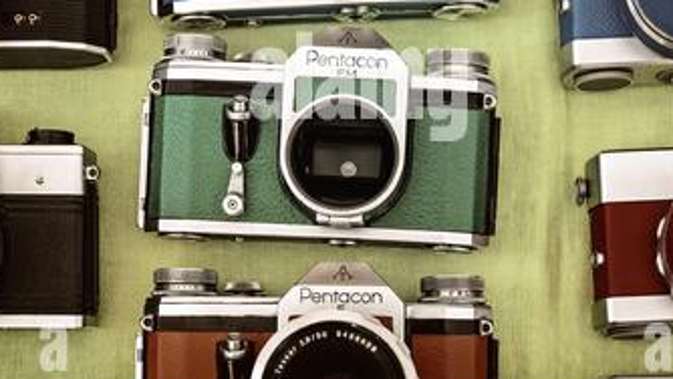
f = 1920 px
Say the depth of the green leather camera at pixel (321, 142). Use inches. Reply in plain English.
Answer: The distance from the camera to the green leather camera at pixel (321, 142) is 31.1 in.
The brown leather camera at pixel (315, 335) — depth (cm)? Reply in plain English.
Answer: Measured from the camera, the brown leather camera at pixel (315, 335) is 72.3 cm away.
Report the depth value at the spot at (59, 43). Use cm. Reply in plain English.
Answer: The distance between the lens and the spot at (59, 43) is 80.7 cm.
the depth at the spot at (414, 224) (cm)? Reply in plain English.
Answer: The range from the camera to the spot at (414, 224) is 79.2 cm.
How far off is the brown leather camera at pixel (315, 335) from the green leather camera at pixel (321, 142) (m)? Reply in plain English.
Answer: The actual distance between the green leather camera at pixel (321, 142) and the brown leather camera at pixel (315, 335) is close to 0.098 m.
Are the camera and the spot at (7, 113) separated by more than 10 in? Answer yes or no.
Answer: yes
